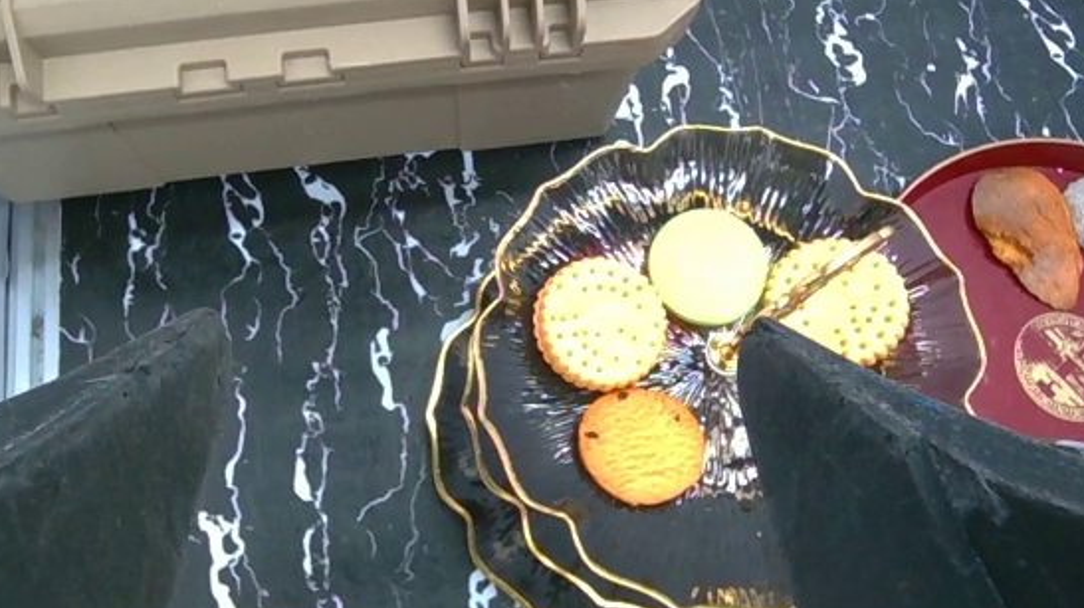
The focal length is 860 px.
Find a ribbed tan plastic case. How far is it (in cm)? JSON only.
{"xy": [92, 64], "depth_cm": 40.1}
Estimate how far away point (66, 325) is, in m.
0.551
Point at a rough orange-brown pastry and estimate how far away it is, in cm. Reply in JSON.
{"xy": [1019, 208], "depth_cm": 56.4}
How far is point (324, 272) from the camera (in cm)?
56.6
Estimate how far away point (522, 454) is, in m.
0.285
